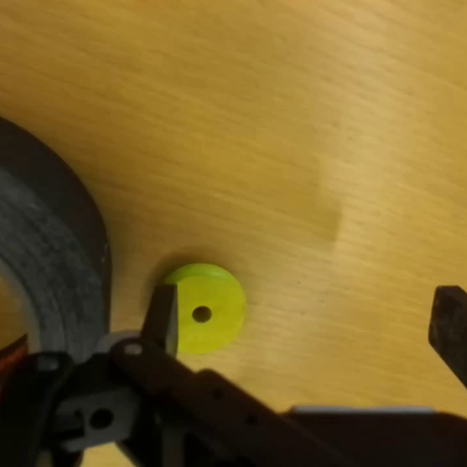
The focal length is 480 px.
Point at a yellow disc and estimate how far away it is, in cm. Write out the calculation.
Location: (210, 290)
Endpoints: (199, 264), (217, 349)
Size in the image = √((217 − 199)² + (349 − 264)²) = 87 px
True size ≈ 3.5 cm
Depth = focal length × true size / size in the image = 480 × 3.5 / 87 = 19.3 cm
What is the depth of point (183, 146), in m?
0.17
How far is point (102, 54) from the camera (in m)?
0.15
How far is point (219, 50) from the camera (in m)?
0.16
